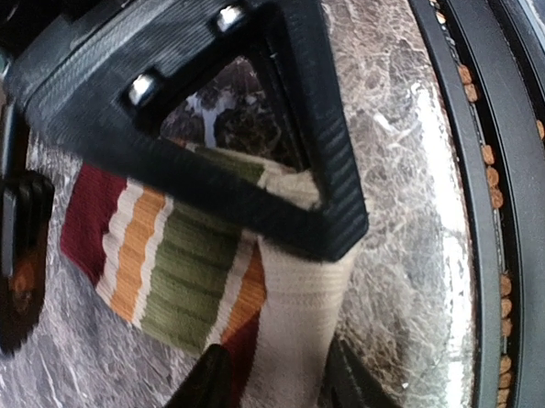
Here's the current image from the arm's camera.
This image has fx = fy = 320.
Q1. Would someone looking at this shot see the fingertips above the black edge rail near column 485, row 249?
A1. No.

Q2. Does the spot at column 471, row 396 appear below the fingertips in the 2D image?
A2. Yes.

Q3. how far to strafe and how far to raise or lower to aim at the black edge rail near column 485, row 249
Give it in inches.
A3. Right 3.0 inches, then up 1.0 inches.

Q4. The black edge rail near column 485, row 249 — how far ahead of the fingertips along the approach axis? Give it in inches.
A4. 0.6 inches.

